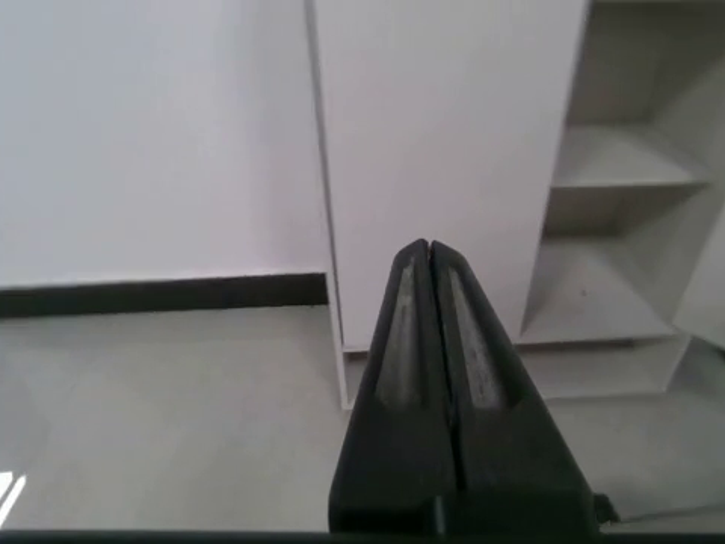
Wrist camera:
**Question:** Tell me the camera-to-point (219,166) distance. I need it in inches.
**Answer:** 23.3

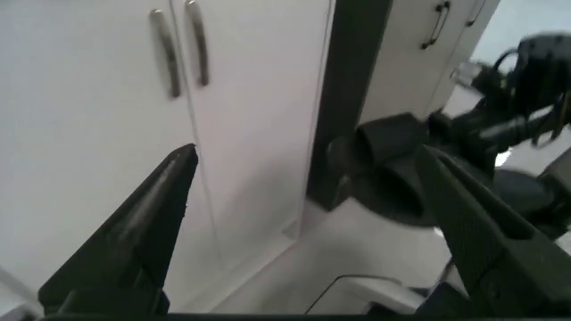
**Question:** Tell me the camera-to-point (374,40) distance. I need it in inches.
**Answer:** 24.7

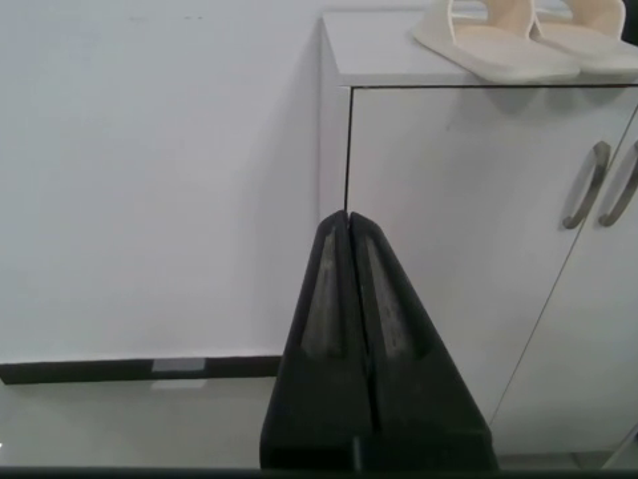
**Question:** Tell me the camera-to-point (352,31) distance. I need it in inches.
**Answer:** 12.4

